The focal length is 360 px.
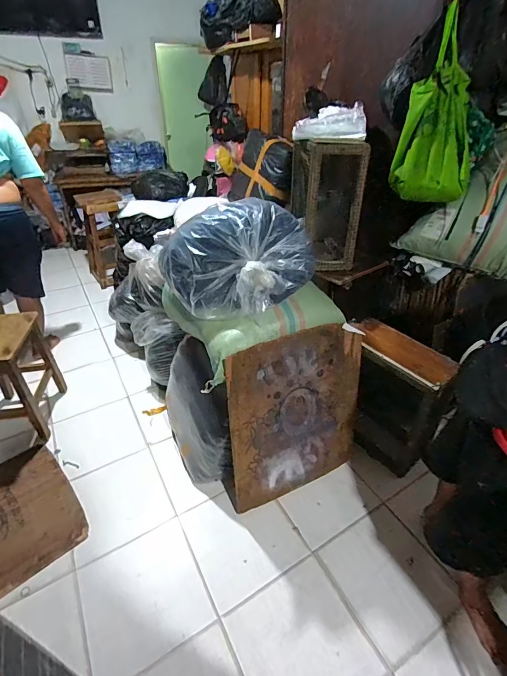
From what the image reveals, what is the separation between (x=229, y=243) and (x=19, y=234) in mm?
1574

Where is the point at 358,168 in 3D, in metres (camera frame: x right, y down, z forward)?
(0.463, -0.755, 1.543)

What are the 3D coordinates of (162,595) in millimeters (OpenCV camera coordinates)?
(-332, 932, 1370)

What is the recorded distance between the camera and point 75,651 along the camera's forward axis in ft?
4.026

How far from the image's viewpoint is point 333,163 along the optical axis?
1643 millimetres

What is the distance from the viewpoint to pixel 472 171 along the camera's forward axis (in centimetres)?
153.7

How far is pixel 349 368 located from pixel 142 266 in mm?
1208

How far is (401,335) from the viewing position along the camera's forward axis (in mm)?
1654

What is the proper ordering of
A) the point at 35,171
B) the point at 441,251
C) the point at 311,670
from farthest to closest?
the point at 35,171
the point at 441,251
the point at 311,670

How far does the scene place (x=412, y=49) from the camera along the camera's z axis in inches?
57.95

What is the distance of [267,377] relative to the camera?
132.9cm

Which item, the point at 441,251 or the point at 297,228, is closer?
the point at 297,228

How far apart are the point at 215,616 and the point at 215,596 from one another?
5.8cm

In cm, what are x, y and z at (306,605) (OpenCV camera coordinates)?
(19.2, 95.5, 135.2)

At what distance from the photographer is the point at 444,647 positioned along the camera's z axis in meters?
1.257

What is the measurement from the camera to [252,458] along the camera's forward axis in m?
1.478

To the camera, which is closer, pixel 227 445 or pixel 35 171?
pixel 227 445

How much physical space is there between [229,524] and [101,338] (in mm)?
1696

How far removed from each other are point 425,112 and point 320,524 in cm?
178.6

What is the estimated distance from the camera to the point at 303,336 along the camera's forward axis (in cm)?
133.5

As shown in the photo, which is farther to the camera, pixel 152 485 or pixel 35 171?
pixel 35 171

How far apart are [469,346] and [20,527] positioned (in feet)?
7.571

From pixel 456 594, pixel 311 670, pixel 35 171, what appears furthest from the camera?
pixel 35 171
